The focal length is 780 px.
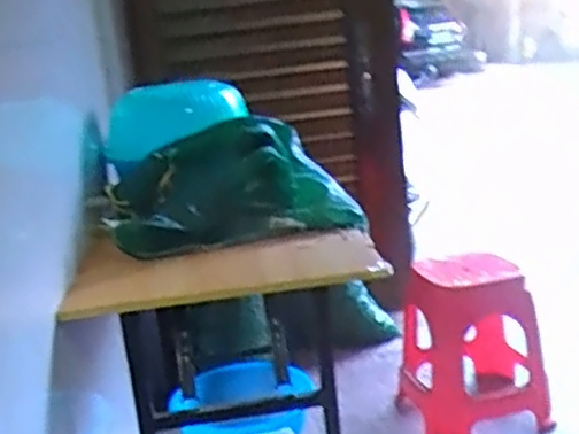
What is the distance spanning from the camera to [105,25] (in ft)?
7.04

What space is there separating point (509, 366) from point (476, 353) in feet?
0.42

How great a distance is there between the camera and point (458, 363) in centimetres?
229.7

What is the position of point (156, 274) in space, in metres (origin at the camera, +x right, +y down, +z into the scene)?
(-0.269, 0.118, 1.571)

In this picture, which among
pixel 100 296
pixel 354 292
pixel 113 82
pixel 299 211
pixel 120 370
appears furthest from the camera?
pixel 354 292

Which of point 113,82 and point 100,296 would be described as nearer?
point 100,296

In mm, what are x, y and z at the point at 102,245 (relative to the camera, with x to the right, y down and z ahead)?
(-418, 63, 1734)

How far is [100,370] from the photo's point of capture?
81.42 inches

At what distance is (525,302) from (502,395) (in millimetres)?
289

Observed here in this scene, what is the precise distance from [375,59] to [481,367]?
3.580 feet

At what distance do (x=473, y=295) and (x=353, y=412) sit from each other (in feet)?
1.60

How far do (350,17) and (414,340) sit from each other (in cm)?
107.0

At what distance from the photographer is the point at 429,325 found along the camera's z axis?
239.2 centimetres

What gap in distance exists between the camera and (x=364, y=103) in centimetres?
272.6

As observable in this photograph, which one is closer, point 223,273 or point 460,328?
point 223,273

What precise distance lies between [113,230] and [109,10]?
2.485ft

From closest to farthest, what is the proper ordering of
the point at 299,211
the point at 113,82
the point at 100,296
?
the point at 100,296 → the point at 299,211 → the point at 113,82

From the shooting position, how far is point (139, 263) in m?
1.73

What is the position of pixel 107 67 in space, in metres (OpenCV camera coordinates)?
(-0.529, -0.436, 2.251)

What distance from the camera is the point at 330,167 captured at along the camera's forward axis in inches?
111.38

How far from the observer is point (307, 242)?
1627 mm

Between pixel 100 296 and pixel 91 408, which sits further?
pixel 91 408

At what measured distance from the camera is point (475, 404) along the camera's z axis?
2.23 metres
